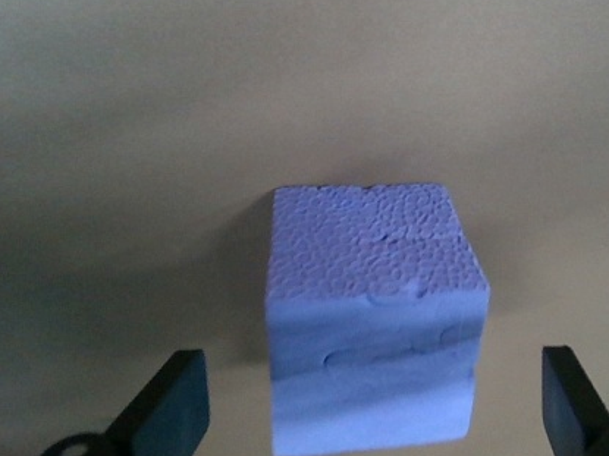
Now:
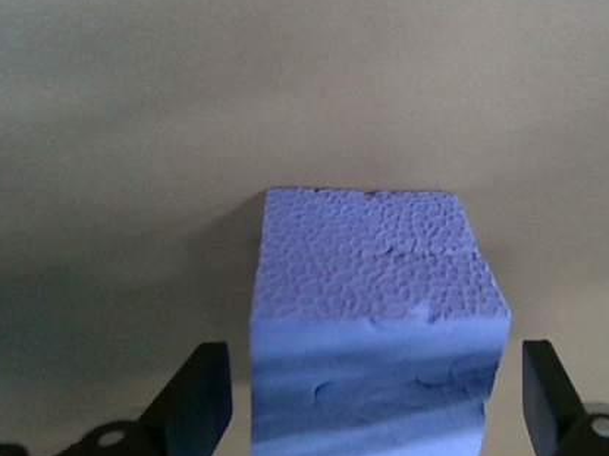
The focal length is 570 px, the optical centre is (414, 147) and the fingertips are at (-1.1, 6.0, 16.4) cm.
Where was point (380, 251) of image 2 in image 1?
[376, 238]
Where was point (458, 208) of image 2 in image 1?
[446, 198]
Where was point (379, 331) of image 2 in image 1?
[375, 306]
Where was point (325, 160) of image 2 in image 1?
[325, 160]
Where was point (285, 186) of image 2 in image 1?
[291, 185]
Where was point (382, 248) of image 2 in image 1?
[377, 236]
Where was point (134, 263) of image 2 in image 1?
[157, 257]
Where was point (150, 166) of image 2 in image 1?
[167, 171]
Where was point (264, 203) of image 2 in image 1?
[273, 201]
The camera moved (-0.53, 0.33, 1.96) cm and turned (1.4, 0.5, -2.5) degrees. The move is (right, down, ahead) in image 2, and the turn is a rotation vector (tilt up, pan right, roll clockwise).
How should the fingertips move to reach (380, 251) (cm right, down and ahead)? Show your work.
In image 1: (376, 238)
Lens distortion: small, but the point shifts too little to triangulate reliably
Depth by eye ≈ 14.6 cm
Right of the camera = (x - centre x) * depth / focal length = (380 - 414) * 14.6 / 570 = -0.9 cm
Down from the camera = (y - centre y) * depth / focal length = (251 - 147) * 14.6 / 570 = 2.7 cm
Offset = (right, down, depth) - fingertips = (-0.9, 2.7, 14.6) - (-1.1, 6.0, 16.4) = (0.2, -3.3, -1.8) cm
Would the fingertips close on that exact spot? no
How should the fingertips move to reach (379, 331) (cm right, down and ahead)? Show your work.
In image 1: (375, 306)
Lens distortion: small
With the camera's turn undone = (375, 306) rotated by (-1.4, -0.5, 2.5) degrees = (362, 319)
Parallax in x = 362 - 379 = -17 px
Pixels from centre = 362 - 414 = -52 px
Depth = (focal length * move right - pixels from centre * move ahead) / parallax = (570 * (-0.53) - (-52) * 1.96) / (-17) = (-302.1 - (-101.92)) / (-17) = -200.18 / (-17) = 11.8 cm
Right of the camera = (x - centre x) * depth / focal length = (379 - 414) * 11.8 / 570 = -0.7 cm
Down from the camera = (y - centre y) * depth / focal length = (331 - 147) * 11.8 / 570 = 3.8 cm
Offset = (right, down, depth) - fingertips = (-0.7, 3.8, 11.8) - (-1.1, 6.0, 16.4) = (0.4, -2.2, -4.6) cm
Would the fingertips close on that exact spot? no
